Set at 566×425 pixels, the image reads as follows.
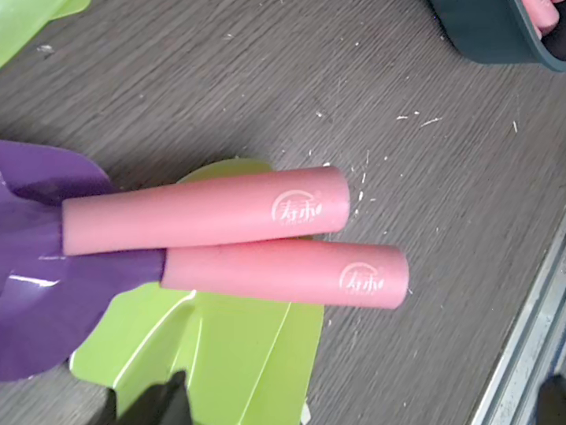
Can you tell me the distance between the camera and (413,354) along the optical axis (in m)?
0.31

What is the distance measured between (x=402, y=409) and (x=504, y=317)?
0.11 metres

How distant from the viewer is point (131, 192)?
0.621 feet

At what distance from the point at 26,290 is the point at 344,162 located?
0.492 feet

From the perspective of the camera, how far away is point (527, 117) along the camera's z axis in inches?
14.71

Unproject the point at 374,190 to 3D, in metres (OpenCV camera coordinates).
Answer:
(0.051, -0.013, 0.284)

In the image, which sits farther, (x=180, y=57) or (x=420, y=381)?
(x=420, y=381)

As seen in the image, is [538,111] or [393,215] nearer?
[393,215]

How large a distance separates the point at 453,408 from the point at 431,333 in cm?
5.0

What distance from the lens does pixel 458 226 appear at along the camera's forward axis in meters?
0.33

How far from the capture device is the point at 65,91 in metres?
0.19

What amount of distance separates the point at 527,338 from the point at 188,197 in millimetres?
300

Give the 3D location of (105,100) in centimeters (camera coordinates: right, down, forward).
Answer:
(-6.3, -4.0, 19.9)

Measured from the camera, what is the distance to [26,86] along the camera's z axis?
185 millimetres

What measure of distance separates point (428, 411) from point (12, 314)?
237 millimetres

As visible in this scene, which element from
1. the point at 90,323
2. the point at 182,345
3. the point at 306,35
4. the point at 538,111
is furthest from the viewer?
the point at 538,111

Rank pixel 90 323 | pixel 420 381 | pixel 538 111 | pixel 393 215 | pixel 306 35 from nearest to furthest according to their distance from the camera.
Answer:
pixel 90 323
pixel 306 35
pixel 393 215
pixel 420 381
pixel 538 111

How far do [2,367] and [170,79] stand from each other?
0.341 feet

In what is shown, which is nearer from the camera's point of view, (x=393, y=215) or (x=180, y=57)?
(x=180, y=57)

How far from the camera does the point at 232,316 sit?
0.23 metres

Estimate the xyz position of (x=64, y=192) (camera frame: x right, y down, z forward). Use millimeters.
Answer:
(-69, -8, 185)

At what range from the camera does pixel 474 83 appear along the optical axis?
0.33m

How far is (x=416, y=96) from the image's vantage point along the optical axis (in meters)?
0.30
